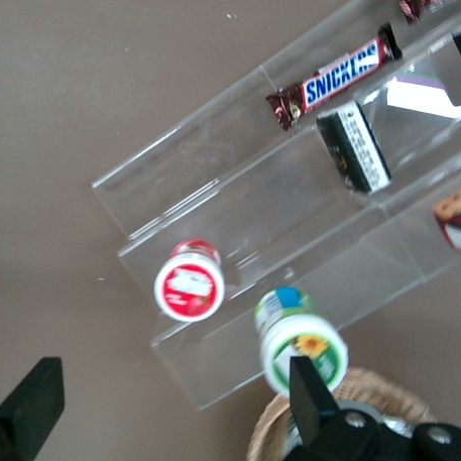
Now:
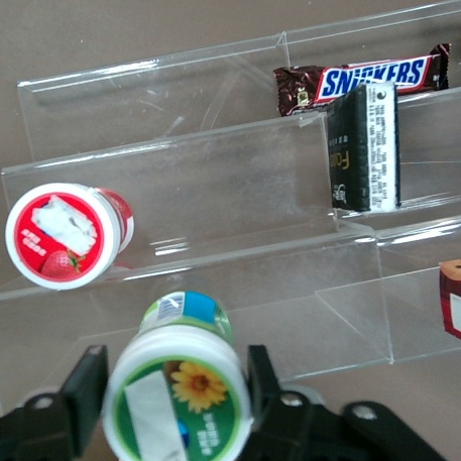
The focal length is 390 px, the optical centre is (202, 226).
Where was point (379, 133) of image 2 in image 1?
[359, 139]
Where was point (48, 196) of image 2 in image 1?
[173, 270]
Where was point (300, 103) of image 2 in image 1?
[294, 115]
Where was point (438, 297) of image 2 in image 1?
[438, 228]
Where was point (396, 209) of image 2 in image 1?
[389, 181]
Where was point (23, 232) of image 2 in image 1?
[167, 296]
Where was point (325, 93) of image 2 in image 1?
[310, 101]
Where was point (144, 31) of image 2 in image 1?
[158, 106]
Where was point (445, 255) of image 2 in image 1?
[433, 197]
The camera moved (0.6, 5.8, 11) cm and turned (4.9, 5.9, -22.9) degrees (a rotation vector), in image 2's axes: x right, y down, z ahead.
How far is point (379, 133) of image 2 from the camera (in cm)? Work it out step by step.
Same point in image 1: (359, 139)
Lens distortion: small
Corrected for the turn = (359, 139) rotated by (-4.9, -5.9, 22.9) degrees = (328, 232)
Shift in y = 232 - 133 = 99 px
Pixels from centre = 232 - 226 = 6 px
Depth = (focal length * move down - pixels from centre * move ahead) / shift = (390 * 5.8 - 6 * 11) / 99 = (2262 - 66) / 99 = 2196 / 99 = 22.2 cm
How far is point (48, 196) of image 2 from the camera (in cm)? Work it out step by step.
Same point in image 1: (173, 270)
Lens distortion: small
Corrected for the turn = (173, 270) rotated by (-4.9, -5.9, 22.9) degrees = (111, 281)
Shift in y = 281 - 196 = 85 px
Pixels from centre = 281 - 226 = 55 px
Depth = (focal length * move down - pixels from centre * move ahead) / shift = (390 * 5.8 - 55 * 11) / 85 = (2262 - 605) / 85 = 1657 / 85 = 19.5 cm
